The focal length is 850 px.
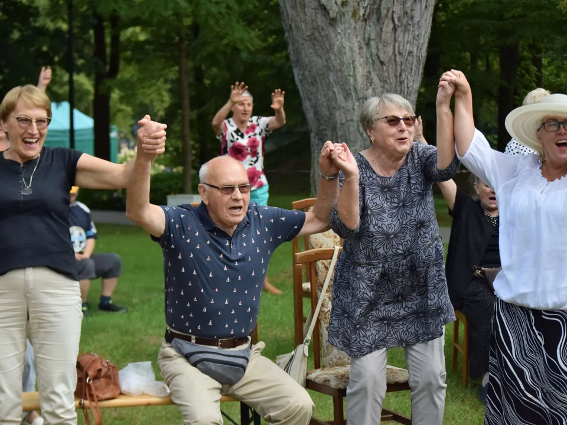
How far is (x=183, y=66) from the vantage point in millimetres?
18432

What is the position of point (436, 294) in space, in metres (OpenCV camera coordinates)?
(0.75, 0.41, 4.20)

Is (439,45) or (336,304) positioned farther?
(439,45)

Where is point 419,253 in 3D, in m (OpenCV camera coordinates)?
(0.67, 0.20, 4.15)

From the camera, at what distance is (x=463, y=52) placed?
17775 millimetres

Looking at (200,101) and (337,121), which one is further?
(200,101)

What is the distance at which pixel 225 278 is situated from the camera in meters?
4.05

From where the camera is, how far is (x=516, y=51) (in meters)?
16.8

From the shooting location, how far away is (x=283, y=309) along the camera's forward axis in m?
8.34

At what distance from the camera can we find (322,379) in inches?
177

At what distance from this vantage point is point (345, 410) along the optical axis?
552cm

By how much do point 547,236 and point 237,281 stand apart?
1.46m

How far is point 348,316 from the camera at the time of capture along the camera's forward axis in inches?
165

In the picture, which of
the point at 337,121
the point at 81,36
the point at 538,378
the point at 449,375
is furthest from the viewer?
the point at 81,36

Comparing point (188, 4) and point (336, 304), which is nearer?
point (336, 304)

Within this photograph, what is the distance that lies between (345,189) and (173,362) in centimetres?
118

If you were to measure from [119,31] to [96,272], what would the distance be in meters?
11.4

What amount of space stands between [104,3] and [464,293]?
10.8 meters

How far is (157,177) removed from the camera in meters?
22.3

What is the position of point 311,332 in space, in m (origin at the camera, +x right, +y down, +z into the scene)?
(0.15, 0.62, 4.40)

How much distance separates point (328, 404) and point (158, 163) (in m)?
25.3

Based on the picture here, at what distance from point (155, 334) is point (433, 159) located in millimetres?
4229

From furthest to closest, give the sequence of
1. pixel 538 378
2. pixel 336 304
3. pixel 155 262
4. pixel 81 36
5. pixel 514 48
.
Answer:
pixel 81 36 → pixel 514 48 → pixel 155 262 → pixel 336 304 → pixel 538 378
